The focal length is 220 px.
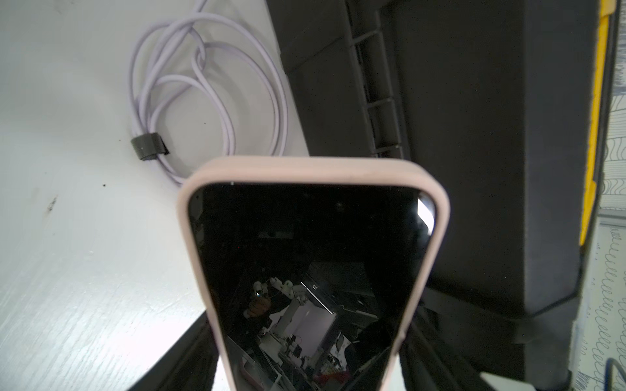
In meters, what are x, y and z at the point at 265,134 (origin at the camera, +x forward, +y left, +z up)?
(0.199, 0.040, 0.048)

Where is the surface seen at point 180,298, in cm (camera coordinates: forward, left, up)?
(16.8, 9.9, -7.7)

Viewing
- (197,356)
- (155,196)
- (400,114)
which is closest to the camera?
(197,356)

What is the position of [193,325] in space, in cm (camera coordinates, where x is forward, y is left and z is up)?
(7.5, 4.0, -4.3)

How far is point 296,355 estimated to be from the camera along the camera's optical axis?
0.217 feet

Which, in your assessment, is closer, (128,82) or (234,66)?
(128,82)

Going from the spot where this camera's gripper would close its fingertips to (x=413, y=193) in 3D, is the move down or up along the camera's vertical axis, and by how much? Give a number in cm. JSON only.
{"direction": "up", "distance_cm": 5.0}

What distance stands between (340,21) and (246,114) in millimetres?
100

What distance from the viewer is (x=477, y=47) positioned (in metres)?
0.093

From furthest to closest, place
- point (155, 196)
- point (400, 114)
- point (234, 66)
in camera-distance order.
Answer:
point (234, 66) > point (155, 196) > point (400, 114)

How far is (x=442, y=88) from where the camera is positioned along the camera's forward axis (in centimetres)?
11.0

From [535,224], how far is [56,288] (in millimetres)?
262

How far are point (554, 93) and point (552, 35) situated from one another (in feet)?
0.065

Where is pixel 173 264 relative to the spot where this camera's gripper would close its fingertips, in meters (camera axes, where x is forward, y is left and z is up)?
(0.069, 0.102, -0.001)

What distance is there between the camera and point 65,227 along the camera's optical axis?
0.428 feet

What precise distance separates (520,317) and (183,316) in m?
0.221

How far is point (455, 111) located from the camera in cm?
10.9

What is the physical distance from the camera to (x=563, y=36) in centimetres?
8.1

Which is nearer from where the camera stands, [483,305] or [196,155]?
[483,305]

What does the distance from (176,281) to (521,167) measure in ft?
0.721

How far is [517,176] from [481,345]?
11.7 cm

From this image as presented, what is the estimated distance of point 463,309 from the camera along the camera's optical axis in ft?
0.464

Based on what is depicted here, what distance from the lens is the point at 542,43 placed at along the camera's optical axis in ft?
0.269

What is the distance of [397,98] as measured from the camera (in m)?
0.123

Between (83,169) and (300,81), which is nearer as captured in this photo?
(83,169)

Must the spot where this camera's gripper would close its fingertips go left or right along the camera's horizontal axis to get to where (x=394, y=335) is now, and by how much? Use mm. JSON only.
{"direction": "right", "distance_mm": 31}

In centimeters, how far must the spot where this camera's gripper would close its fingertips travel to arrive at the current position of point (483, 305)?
11.2
